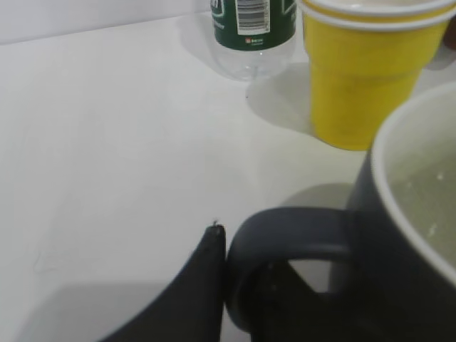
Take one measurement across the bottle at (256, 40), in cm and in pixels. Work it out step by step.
Real span: about 5.2 cm
Edges: (216, 40), (294, 40)
Span in the image = 294 - 216 = 78 px
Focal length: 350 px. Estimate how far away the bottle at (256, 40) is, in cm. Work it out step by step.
Depth = focal length * real span / span in the image = 350 * 5.2 / 78 = 23.3 cm
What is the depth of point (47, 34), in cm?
33.2
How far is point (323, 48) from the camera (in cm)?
15.5
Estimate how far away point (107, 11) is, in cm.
32.6
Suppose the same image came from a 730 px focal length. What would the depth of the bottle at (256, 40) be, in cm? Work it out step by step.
Depth = focal length * real span / span in the image = 730 * 5.2 / 78 = 48.7 cm
